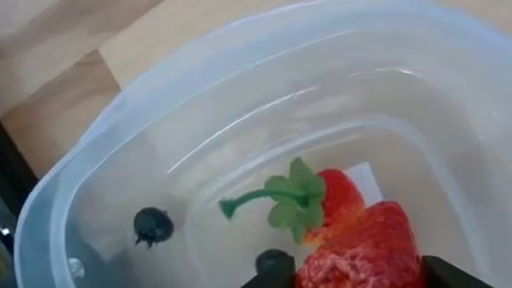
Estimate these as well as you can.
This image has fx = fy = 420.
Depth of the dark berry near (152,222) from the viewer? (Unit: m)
0.16 meters
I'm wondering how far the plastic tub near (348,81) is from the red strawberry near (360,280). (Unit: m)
0.09 meters
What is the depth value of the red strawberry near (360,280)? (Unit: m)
0.09 meters
